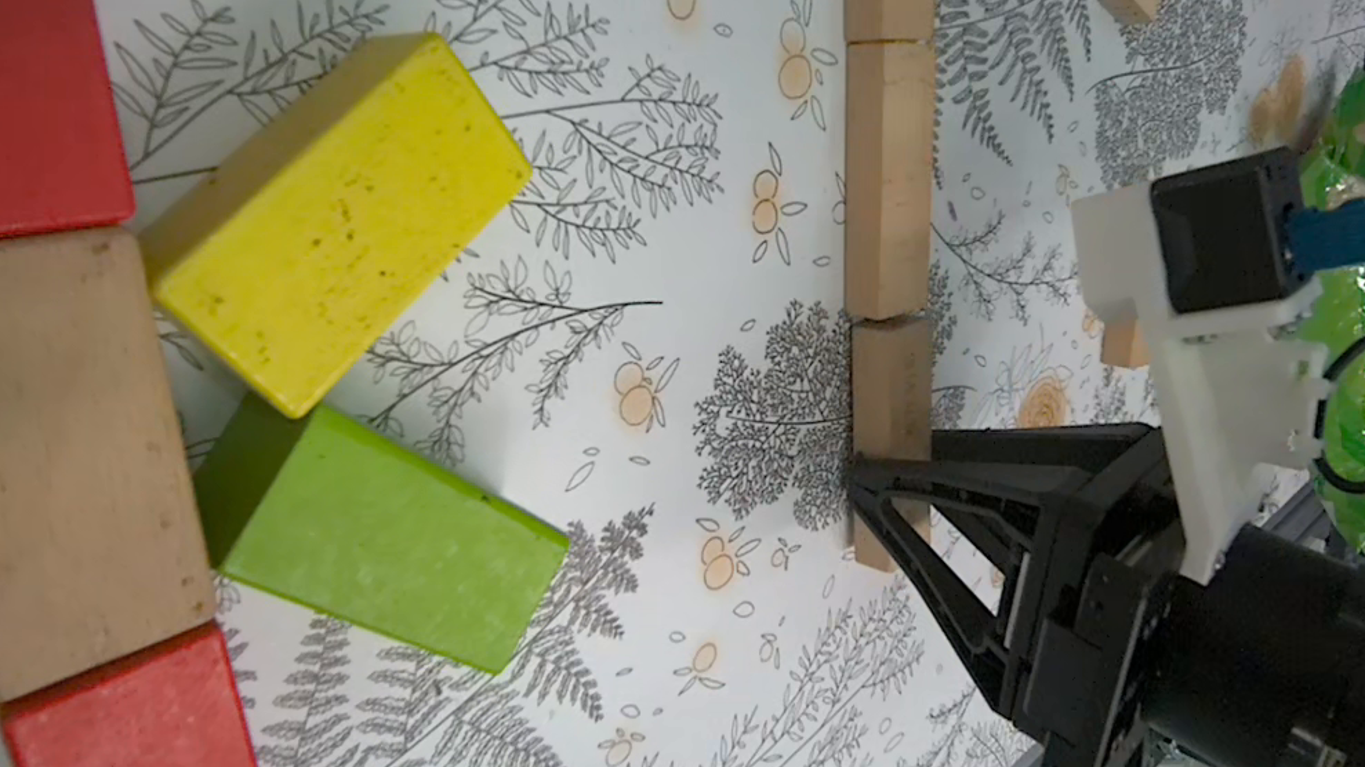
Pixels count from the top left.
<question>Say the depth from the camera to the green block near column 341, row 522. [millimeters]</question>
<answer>Approximately 159 mm.</answer>
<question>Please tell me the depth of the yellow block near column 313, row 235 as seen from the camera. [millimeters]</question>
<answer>Approximately 148 mm.</answer>
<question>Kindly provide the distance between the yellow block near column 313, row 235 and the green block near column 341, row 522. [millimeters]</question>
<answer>Approximately 46 mm.</answer>
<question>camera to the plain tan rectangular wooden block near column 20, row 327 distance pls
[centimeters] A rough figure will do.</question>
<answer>Approximately 12 cm.</answer>
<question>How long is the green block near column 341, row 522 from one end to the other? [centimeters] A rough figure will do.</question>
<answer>Approximately 6 cm.</answer>
